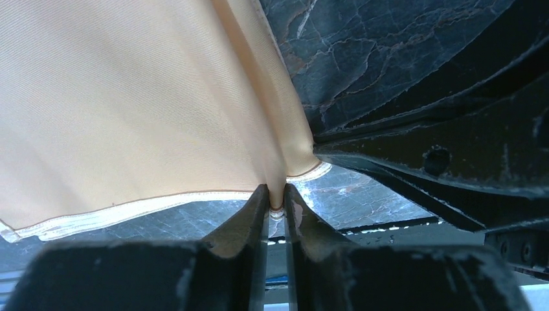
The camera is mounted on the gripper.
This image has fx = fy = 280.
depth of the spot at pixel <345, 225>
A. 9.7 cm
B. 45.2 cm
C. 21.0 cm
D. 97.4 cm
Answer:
C. 21.0 cm
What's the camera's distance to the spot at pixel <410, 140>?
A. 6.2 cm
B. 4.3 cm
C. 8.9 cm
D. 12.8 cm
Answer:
C. 8.9 cm
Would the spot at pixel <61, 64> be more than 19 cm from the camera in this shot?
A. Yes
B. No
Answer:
B. No
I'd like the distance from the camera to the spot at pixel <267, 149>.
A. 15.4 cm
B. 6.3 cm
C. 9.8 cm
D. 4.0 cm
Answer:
A. 15.4 cm
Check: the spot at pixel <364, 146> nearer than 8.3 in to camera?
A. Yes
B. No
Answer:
A. Yes
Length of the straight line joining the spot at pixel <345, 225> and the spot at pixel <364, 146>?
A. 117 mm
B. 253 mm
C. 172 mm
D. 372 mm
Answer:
A. 117 mm
